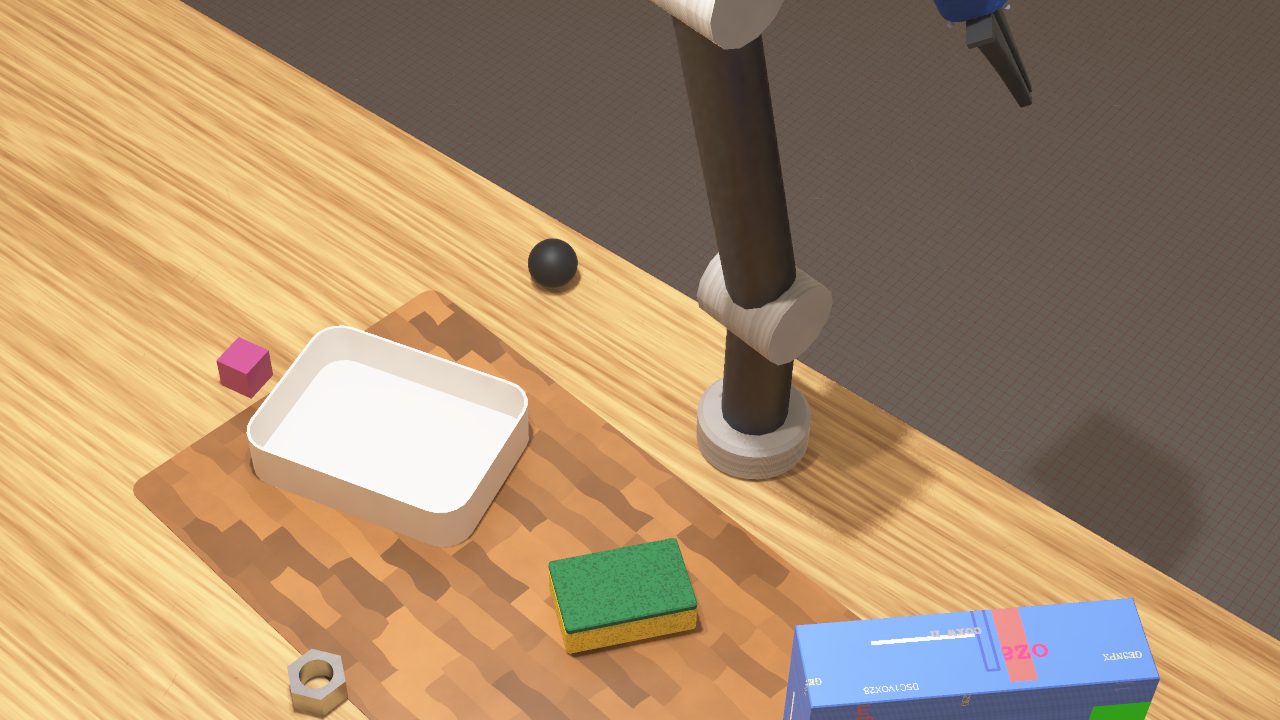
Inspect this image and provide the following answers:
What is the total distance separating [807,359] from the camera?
2.602m

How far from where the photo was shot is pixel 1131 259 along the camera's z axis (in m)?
2.738

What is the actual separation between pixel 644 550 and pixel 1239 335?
56.58 inches

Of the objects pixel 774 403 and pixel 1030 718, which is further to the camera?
pixel 774 403

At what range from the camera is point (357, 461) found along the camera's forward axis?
1554 millimetres

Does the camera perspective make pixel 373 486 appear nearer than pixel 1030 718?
No

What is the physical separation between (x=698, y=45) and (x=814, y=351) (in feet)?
4.728

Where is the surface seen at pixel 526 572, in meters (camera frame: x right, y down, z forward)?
(-0.086, 0.161, 1.488)

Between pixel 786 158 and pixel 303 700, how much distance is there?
1.633m

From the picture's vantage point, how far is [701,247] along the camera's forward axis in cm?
274.1

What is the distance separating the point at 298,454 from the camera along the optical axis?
1558 millimetres

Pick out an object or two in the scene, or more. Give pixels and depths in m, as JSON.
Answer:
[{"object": "nut", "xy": [311, 669], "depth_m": 1.415}, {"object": "sponge", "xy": [622, 595], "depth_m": 1.436}]

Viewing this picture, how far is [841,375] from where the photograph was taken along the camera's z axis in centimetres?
258.4

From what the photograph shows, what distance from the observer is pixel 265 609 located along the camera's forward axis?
146.2 cm

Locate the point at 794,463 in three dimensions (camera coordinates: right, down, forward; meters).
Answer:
(0.122, 0.082, 1.555)

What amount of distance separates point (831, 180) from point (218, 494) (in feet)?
4.865

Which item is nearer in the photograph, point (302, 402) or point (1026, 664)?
point (1026, 664)

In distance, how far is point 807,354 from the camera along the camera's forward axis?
2608mm
